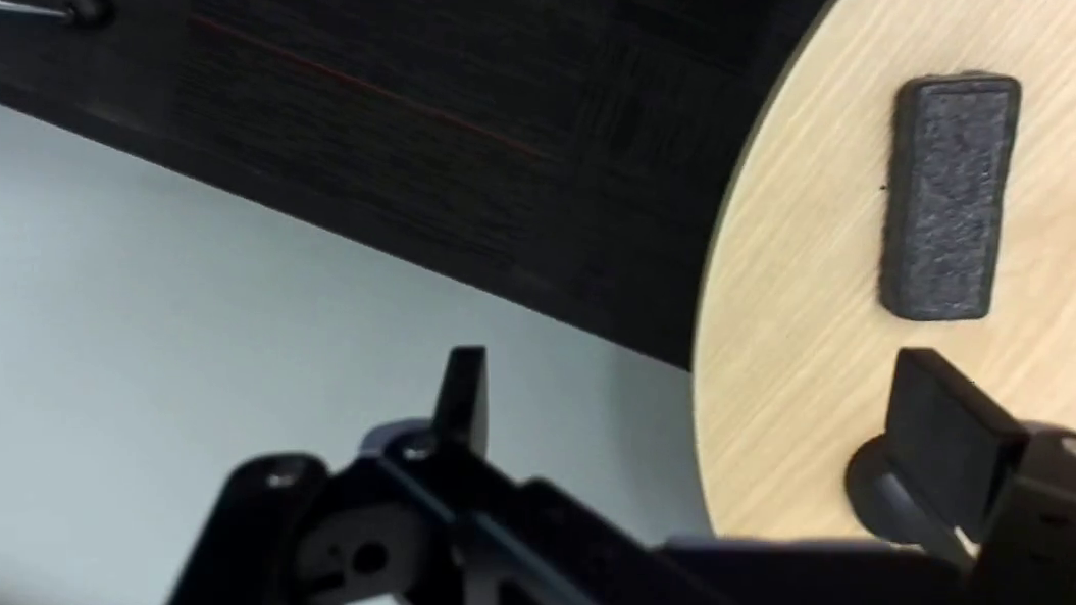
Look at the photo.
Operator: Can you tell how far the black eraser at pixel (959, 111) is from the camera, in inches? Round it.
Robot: 14
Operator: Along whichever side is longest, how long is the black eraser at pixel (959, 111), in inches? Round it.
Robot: 5
